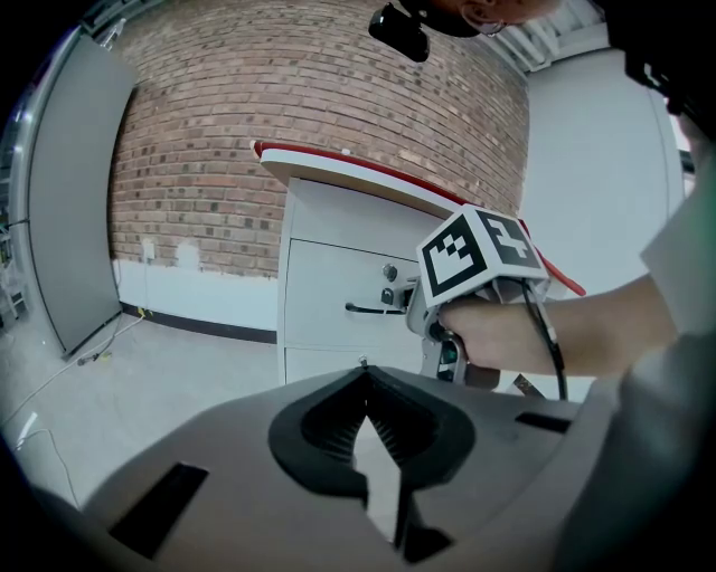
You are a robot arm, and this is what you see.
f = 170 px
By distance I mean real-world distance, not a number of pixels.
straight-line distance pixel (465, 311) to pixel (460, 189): 100.3 centimetres.
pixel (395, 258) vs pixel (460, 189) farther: Pixel (460, 189).
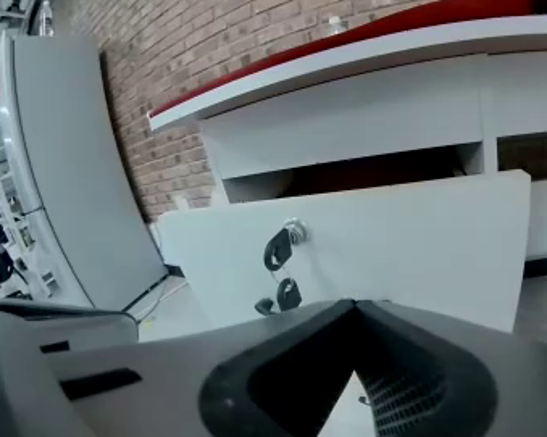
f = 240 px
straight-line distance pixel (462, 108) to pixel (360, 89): 9.3 centimetres.
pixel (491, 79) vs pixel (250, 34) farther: Pixel (250, 34).
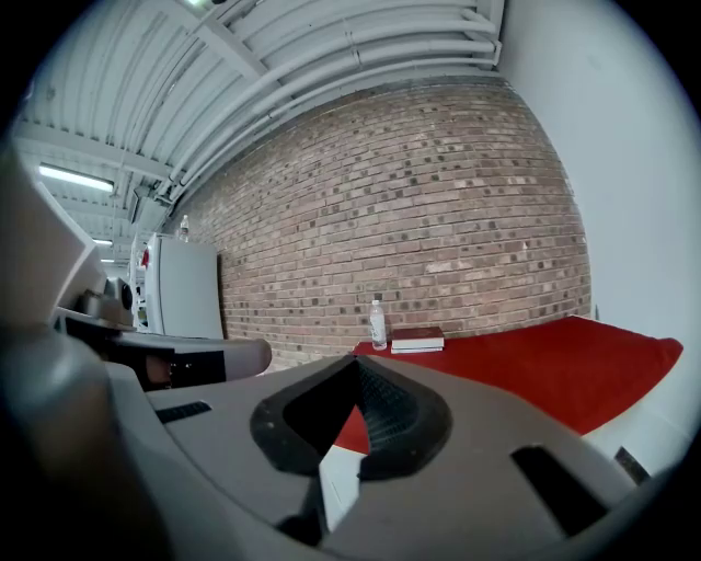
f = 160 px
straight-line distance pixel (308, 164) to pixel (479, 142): 107.8 centimetres.
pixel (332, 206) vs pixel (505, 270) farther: Pixel (332, 206).
